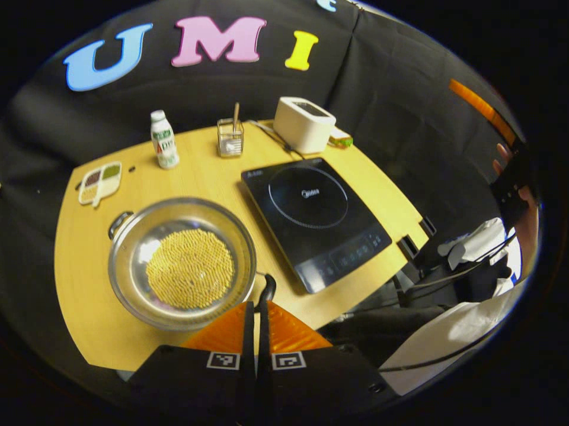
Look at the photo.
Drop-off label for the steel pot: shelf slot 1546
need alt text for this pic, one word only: Kitchenware
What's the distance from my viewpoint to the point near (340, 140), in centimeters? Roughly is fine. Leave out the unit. 65
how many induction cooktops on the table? just one
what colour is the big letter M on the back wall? pink
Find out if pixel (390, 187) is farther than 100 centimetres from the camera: No.
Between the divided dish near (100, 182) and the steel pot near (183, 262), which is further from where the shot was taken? divided dish
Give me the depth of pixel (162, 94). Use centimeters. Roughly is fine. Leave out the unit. 46
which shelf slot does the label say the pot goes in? The pot goes in shelf slot 1546.
